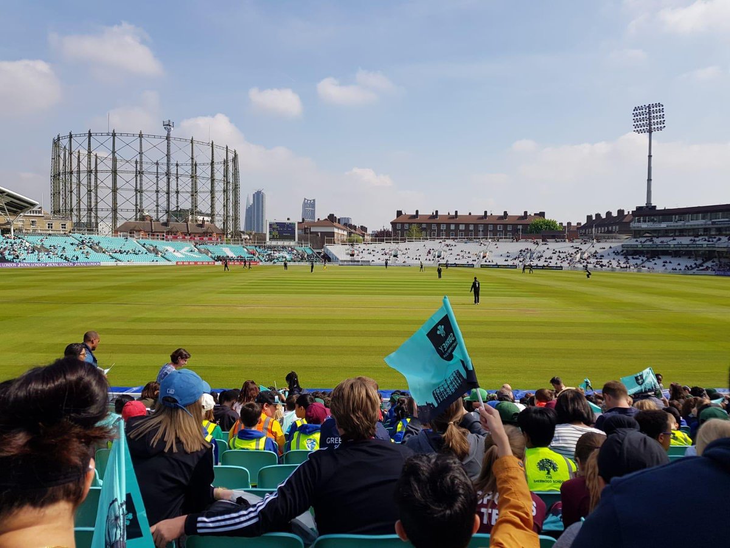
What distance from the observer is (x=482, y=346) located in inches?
628

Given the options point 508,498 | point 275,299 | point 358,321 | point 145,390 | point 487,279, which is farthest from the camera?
point 487,279

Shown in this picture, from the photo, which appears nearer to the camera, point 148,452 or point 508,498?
point 508,498

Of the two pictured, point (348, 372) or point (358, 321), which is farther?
point (358, 321)

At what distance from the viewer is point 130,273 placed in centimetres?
5059

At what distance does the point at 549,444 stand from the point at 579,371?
9893mm

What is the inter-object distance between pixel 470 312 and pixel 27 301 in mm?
22455

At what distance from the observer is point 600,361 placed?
14281 millimetres

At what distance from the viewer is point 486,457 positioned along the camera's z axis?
296cm

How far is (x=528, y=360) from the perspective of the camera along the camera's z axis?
46.5ft

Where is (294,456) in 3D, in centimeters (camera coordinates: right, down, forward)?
(-75, 196, 521)

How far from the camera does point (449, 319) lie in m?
3.41

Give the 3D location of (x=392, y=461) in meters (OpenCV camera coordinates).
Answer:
(0.17, 1.17, 3.03)

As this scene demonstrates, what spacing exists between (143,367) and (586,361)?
1249cm

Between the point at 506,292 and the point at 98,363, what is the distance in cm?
2672

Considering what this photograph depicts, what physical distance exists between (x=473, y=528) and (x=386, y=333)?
15.9 meters

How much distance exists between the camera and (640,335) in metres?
18.1

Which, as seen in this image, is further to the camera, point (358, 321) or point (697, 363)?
point (358, 321)

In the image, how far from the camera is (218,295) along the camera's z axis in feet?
96.3

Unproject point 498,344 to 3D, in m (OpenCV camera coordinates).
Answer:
(4.48, 2.38, 16.27)

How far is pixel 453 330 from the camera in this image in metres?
3.38

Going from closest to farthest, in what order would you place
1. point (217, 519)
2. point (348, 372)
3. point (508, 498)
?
point (508, 498) → point (217, 519) → point (348, 372)

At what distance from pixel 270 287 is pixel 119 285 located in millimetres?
10717
